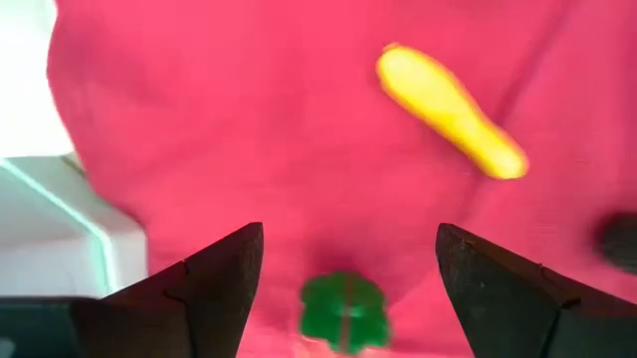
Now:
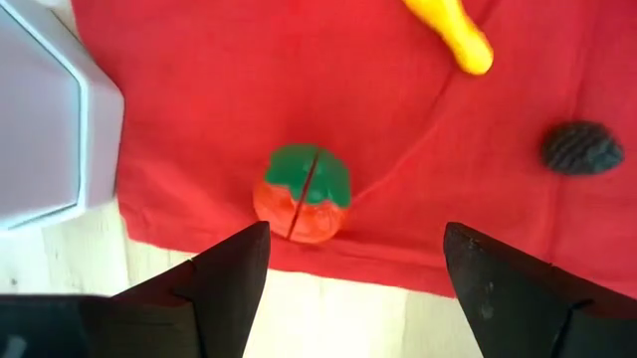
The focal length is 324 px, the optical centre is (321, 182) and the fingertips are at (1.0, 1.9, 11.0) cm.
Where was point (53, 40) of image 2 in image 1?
[70, 201]
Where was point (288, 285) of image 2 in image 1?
out of view
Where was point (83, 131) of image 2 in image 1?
[111, 281]
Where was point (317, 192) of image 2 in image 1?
[357, 343]
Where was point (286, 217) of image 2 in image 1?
out of view
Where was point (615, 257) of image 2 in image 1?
out of view
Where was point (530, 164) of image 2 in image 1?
[586, 262]
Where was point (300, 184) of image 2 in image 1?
[337, 335]
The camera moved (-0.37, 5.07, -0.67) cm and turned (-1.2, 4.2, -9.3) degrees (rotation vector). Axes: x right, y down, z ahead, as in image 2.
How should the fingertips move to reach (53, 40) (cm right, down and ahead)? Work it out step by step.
In image 1: (70, 201)
Lens distortion: small
Corrected for the turn = (70, 201) rotated by (1.2, -4.2, 9.3) degrees = (30, 150)
Parallax in y = 150 − 40 = 110 px
Pixels from centre = 150 − 182 = -32 px
Depth = (focal length × move down − pixels from centre × move ahead) ÷ parallax = (324 × 5.07 − (-32) × (-0.67)) ÷ 110 = (1642.68 − 21.44) ÷ 110 = 1621.24 ÷ 110 = 14.7 cm
Right of the camera ≈ -12.4 cm
Down from the camera ≈ -6.6 cm
Offset = (right, down, depth) − fingertips = (-12.4, -6.6, 14.7) − (1.0, 1.9, 11.0) = (-13.4, -8.5, 3.7) cm
Between the fingers? no
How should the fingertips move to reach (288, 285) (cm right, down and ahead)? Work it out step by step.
In image 1: out of view, so can't triangulate
Depth ≈ 17.2 cm
Right of the camera = (x − centre x) × depth ÷ focal length = (288 − 321) × 17.2 ÷ 324 = -1.8 cm
Down from the camera = (y − centre y) × depth ÷ focal length = (285 − 182) × 17.2 ÷ 324 = 5.5 cm
Offset = (right, down, depth) − fingertips = (-1.8, 5.5, 17.2) − (1.0, 1.9, 11.0) = (-2.8, 3.6, 6.2) cm
Between the fingers? no
